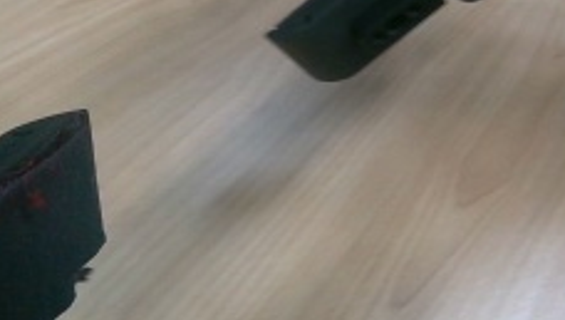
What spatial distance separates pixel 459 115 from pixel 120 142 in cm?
16.8

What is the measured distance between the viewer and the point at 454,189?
25.1 cm

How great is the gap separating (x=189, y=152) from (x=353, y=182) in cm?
7.6

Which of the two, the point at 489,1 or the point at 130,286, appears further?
the point at 489,1

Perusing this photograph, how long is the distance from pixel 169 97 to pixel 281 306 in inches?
4.47

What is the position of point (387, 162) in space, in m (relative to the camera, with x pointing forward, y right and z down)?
(0.256, 0.050, 0.001)

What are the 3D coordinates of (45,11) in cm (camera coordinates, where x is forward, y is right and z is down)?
(28.6, -12.6, -8.0)

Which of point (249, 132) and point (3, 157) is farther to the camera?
point (249, 132)

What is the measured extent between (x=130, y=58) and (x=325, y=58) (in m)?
0.171

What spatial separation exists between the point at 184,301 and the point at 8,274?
15.3 cm

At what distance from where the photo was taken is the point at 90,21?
0.936 ft

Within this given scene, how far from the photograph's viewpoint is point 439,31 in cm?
30.7

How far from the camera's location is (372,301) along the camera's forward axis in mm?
220

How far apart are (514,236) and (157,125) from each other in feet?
0.561

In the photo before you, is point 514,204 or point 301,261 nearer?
point 301,261

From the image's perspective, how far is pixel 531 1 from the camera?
0.330m

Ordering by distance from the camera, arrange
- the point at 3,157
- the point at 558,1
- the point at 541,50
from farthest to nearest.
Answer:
the point at 558,1 > the point at 541,50 > the point at 3,157

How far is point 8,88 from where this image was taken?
257 mm

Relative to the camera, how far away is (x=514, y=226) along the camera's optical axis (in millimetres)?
243

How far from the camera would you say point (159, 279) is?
217 millimetres

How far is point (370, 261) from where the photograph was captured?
0.750ft

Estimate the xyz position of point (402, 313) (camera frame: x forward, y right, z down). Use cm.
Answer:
(21.8, 4.8, 6.1)

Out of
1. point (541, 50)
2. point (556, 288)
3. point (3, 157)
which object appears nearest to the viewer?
point (3, 157)
